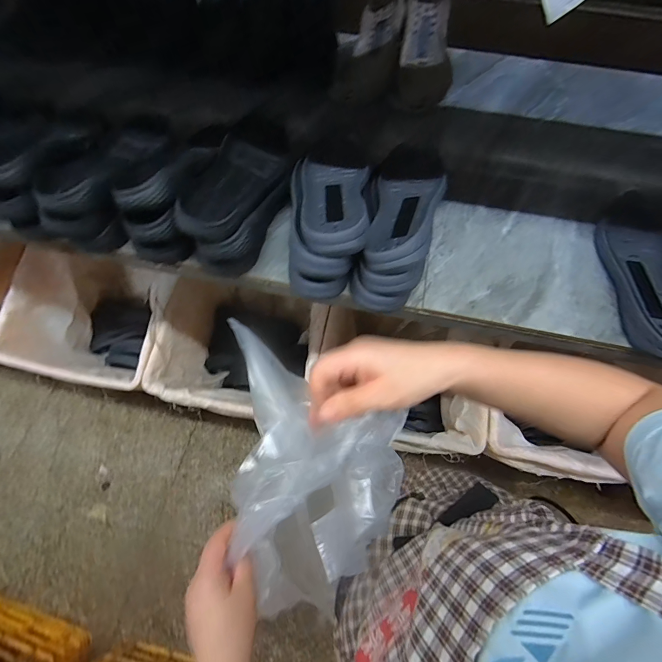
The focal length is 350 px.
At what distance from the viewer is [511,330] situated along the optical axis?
538 mm

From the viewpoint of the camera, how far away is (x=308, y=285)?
0.52 m

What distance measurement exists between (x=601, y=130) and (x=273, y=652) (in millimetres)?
1674

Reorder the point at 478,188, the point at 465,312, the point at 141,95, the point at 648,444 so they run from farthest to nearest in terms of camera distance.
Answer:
the point at 478,188 > the point at 141,95 > the point at 465,312 > the point at 648,444

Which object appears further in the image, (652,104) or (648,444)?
(652,104)

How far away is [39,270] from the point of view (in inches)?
42.16

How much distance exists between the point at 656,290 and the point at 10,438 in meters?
1.98

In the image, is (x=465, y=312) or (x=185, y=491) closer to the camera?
(x=465, y=312)

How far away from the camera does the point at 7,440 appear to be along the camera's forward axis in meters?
1.35

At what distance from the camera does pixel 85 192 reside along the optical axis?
0.50 metres

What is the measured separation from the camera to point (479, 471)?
1.31 metres

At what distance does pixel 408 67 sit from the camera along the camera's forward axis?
742 mm

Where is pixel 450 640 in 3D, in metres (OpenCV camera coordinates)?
(0.069, 0.179, 0.202)

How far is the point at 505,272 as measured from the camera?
575 mm

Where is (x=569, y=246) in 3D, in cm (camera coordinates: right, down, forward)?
(40.9, -14.5, 60.0)

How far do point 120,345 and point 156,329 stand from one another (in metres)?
0.52

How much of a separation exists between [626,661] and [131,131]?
2.803ft

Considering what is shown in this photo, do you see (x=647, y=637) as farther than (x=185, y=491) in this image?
No

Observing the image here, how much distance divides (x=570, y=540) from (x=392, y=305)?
34.8 centimetres

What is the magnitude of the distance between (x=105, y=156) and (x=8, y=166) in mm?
135

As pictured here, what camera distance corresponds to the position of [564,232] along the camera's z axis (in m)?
0.62

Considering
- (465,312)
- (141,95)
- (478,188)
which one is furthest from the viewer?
(478,188)

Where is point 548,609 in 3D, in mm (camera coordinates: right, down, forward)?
(115, 147, 185)
